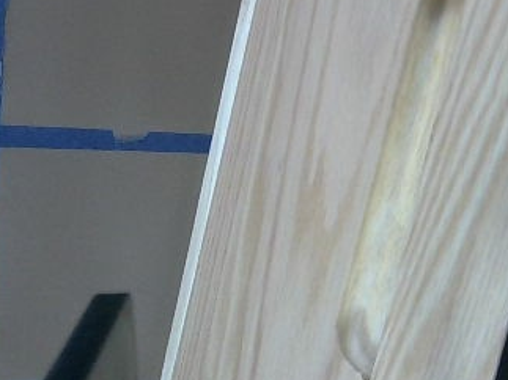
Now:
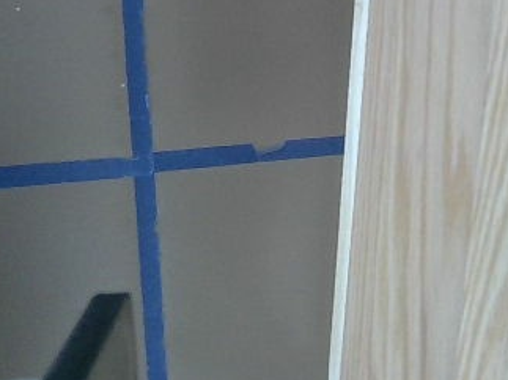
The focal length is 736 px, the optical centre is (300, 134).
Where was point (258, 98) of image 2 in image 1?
[125, 83]
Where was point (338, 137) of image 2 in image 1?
[204, 135]
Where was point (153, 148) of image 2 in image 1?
[0, 120]
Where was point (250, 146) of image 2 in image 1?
[110, 133]
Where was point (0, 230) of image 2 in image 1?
out of view
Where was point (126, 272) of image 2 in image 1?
out of view
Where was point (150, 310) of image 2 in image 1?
out of view
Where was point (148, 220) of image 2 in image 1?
out of view
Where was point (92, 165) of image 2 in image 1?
out of view
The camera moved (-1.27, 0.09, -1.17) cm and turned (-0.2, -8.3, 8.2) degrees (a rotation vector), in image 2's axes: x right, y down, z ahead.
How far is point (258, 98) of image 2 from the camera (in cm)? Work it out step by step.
In image 1: (125, 83)
Lens distortion: small
With the camera's turn undone = (125, 83) rotated by (0.2, 8.3, -8.2) degrees = (229, 99)
Parallax in x = 229 - 258 = -29 px
Pixels from centre = 229 - 300 = -71 px
Depth = (focal length * move right - pixels from centre * move ahead) / parallax = (736 * (-1.27) - (-71) * (-1.17)) / (-29) = (-934.72 - 83.07) / (-29) = -1017.79 / (-29) = 35.1 cm
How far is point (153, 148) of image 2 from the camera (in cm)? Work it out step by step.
In image 1: (0, 120)
Lens distortion: small
With the camera's turn undone = (0, 120) rotated by (0.2, 8.3, -8.2) degrees = (119, 152)
Parallax in x = 119 - 153 = -34 px
Pixels from centre = 119 - 300 = -181 px
Depth = (focal length * move right - pixels from centre * move ahead) / parallax = (736 * (-1.27) - (-181) * (-1.17)) / (-34) = (-934.72 - 211.77) / (-34) = -1146.49 / (-34) = 33.7 cm
